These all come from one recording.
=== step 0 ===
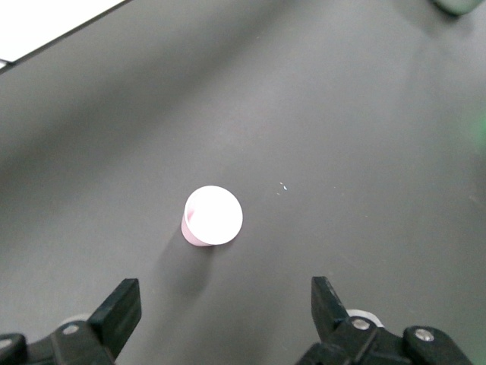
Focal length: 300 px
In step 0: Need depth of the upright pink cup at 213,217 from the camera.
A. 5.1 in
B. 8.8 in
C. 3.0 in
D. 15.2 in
D
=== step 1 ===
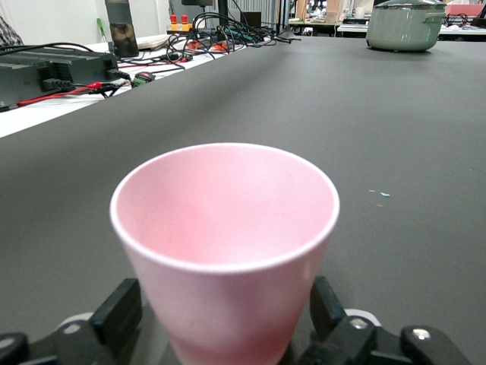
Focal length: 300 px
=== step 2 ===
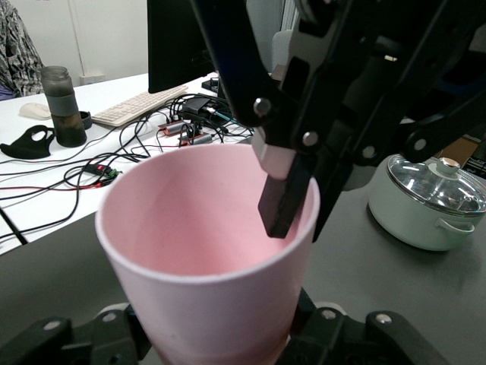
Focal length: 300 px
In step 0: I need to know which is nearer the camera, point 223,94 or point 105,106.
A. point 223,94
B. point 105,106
B
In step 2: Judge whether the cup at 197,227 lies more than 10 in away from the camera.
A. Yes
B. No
B
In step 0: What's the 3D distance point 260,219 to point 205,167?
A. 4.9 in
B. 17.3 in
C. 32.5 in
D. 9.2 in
A
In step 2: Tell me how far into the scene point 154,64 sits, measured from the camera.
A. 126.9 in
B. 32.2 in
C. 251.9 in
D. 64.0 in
B
